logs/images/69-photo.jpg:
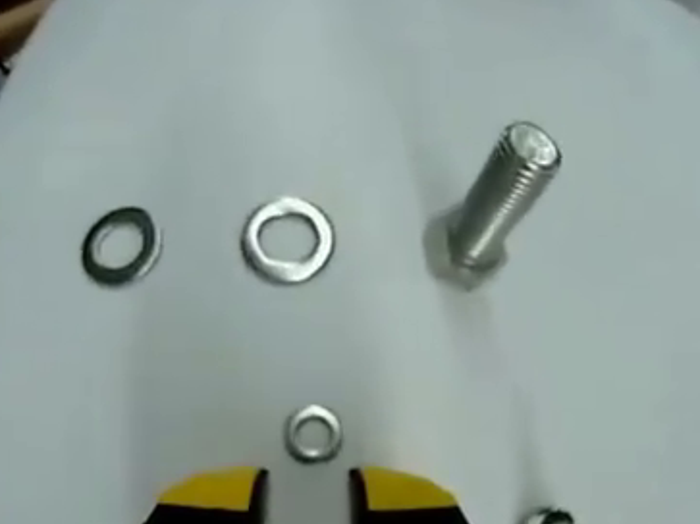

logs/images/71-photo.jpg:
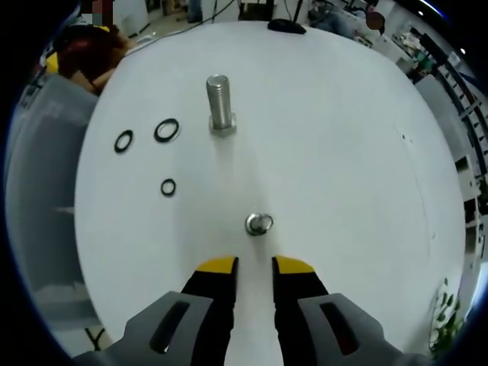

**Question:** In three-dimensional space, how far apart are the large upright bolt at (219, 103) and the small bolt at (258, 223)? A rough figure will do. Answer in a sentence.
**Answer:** The distance is about 112 mm.

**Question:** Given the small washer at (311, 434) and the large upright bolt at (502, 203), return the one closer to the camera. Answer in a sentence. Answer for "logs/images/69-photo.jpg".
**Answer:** The large upright bolt sits closer.

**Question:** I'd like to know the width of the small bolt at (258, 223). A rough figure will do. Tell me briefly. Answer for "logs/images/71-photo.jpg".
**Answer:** About 25 mm.

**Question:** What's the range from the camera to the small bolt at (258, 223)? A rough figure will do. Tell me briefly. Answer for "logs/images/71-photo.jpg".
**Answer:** Roughly 144 mm.

